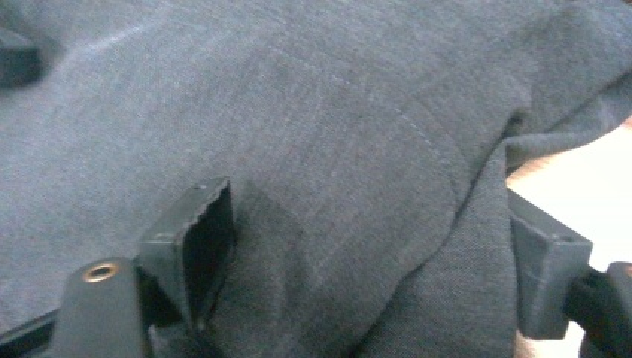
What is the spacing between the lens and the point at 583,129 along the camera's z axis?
10.2cm

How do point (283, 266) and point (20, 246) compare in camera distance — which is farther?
point (20, 246)

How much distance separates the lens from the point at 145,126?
0.141 meters

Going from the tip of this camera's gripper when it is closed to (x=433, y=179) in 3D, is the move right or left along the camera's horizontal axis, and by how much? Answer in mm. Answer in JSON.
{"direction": "right", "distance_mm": 25}

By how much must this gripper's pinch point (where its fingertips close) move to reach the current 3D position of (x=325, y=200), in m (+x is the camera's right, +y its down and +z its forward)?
(-0.006, 0.000, -0.010)

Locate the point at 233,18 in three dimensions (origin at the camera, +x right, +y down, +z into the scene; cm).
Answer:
(-4.0, -7.9, 15.9)

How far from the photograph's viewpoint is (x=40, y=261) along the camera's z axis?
0.124m

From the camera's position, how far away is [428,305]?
3.36 inches

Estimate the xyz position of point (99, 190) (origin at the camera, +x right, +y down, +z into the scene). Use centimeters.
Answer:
(-8.8, 0.5, 13.0)

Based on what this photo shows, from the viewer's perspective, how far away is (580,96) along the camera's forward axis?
0.337ft

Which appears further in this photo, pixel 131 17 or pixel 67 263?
pixel 131 17

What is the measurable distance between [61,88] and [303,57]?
5.08 inches

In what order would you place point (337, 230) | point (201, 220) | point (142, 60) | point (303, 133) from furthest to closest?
point (142, 60)
point (303, 133)
point (337, 230)
point (201, 220)

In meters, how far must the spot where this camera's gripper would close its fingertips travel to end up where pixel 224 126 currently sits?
0.056

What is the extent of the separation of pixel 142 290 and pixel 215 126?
81 mm

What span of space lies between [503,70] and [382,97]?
41 millimetres

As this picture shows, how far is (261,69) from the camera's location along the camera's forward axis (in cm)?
13.7

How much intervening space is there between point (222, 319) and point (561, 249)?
87mm

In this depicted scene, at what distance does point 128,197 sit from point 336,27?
114mm

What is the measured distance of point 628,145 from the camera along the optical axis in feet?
0.393

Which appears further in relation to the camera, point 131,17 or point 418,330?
point 131,17

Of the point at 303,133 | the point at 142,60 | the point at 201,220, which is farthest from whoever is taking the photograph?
the point at 142,60

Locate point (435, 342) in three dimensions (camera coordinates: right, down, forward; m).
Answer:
(0.031, 0.042, 0.082)

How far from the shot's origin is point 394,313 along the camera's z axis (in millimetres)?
89

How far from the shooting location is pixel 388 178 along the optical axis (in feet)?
0.323

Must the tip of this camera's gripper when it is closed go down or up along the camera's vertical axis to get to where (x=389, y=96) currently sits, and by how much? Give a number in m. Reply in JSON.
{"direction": "up", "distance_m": 0.035}

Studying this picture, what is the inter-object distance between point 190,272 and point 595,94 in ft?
0.425
